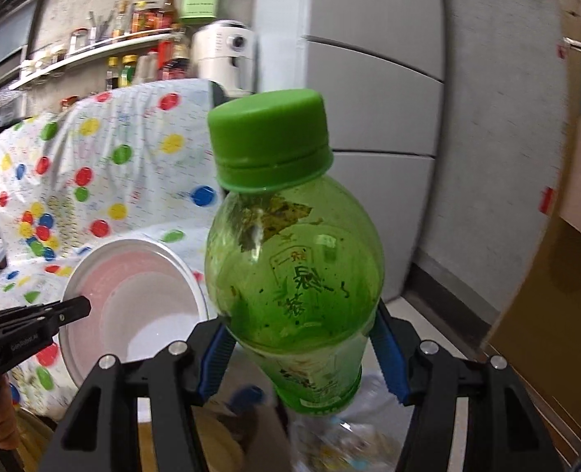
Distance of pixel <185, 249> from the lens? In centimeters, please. 45.3 cm.
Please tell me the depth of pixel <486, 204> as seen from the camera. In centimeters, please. 64.2 cm.
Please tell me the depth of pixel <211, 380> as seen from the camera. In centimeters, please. 7.1 cm.
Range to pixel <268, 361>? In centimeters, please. 8.5 cm.
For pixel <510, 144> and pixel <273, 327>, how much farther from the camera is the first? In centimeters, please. 43.6 cm.
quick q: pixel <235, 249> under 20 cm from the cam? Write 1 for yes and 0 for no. 1
